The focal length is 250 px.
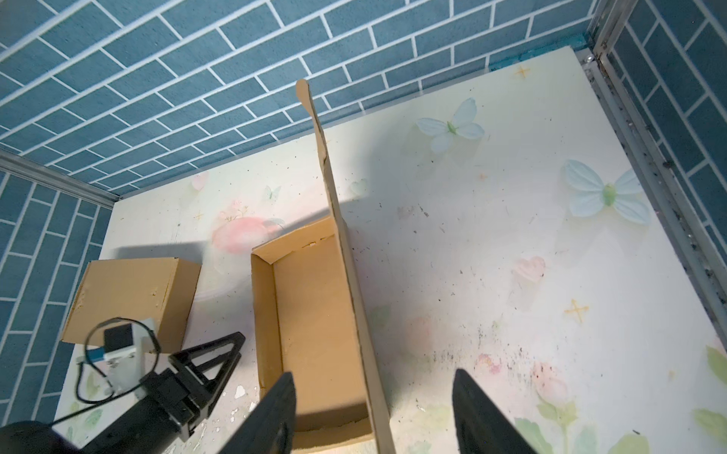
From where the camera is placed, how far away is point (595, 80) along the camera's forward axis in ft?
1.372

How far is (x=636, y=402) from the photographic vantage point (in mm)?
278

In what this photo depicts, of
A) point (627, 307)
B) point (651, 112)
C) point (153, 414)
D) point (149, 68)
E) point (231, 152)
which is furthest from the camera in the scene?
point (231, 152)

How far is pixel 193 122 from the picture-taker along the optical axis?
54.5cm

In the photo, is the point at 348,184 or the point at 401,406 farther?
the point at 348,184

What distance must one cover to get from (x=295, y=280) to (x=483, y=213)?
329 millimetres

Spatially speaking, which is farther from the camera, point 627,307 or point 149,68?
point 149,68

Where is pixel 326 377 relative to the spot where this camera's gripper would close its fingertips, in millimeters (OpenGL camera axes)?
(-64, -149, -294)

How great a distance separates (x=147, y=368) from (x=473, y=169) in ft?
1.687

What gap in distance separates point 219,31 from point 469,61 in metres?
0.426

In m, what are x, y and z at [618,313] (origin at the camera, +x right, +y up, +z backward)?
(0.297, -0.084, -0.306)

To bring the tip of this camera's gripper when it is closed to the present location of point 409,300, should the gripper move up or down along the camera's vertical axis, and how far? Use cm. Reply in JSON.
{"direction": "down", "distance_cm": 3.9}

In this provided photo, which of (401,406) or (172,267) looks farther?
(172,267)

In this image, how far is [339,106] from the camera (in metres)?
0.543

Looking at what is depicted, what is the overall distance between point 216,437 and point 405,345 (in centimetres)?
34.4

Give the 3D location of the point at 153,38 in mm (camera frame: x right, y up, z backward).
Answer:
(-334, 288, -397)

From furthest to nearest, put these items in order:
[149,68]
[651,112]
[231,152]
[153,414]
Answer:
[231,152] > [149,68] > [651,112] > [153,414]

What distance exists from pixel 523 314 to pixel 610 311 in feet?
0.309

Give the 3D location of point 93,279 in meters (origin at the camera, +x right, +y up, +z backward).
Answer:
(-0.602, -0.085, -0.556)

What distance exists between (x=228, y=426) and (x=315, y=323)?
20.8cm

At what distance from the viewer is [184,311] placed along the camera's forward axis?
50.0 centimetres

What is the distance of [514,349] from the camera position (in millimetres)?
327

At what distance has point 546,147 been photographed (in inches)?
15.36

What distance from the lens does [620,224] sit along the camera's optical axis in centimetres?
33.2

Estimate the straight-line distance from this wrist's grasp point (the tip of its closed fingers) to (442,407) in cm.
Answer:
29.9

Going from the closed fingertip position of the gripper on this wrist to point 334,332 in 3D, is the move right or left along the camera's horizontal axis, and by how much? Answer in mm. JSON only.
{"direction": "left", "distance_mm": 54}

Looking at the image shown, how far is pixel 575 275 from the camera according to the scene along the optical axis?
330mm
